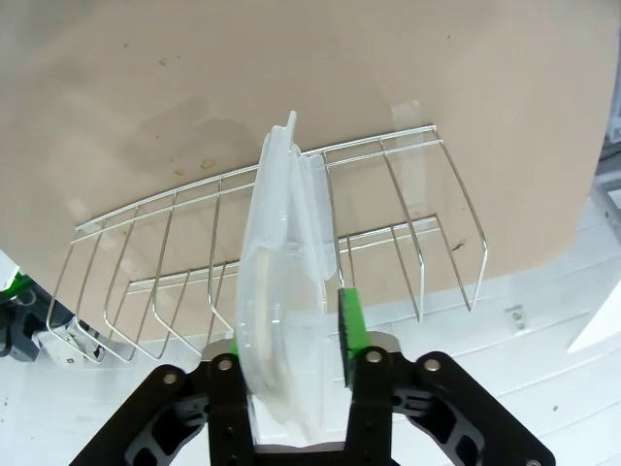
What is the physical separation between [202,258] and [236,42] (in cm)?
19.1

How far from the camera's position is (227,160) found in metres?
0.23

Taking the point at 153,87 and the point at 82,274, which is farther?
the point at 82,274

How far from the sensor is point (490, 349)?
46.75 inches

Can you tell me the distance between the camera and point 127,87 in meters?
0.18

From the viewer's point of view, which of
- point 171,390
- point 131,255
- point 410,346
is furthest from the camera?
point 410,346

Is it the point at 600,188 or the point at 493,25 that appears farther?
the point at 600,188

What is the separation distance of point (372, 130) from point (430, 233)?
0.381 feet

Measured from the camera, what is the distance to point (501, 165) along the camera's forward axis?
0.24 meters

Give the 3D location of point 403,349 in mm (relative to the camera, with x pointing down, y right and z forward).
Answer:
(434, 371, 1319)

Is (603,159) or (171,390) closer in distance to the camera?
(171,390)

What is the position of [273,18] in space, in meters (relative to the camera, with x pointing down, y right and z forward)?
(-0.117, -0.019, 0.161)

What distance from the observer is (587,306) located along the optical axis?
1117 mm

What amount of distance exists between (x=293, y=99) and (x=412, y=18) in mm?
85

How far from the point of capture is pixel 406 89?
0.638 ft

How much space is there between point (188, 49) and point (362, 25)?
0.10 m

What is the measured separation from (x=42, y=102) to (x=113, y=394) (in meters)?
1.92

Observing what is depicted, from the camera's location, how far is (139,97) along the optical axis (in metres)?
0.19

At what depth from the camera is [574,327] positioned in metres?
1.09

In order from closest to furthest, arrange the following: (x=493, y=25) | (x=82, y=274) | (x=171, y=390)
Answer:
(x=171, y=390)
(x=493, y=25)
(x=82, y=274)

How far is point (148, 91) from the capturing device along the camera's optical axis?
186mm

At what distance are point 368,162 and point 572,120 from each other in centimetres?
16.8

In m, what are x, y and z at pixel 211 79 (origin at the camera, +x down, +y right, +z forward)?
(-0.093, -0.057, 0.185)
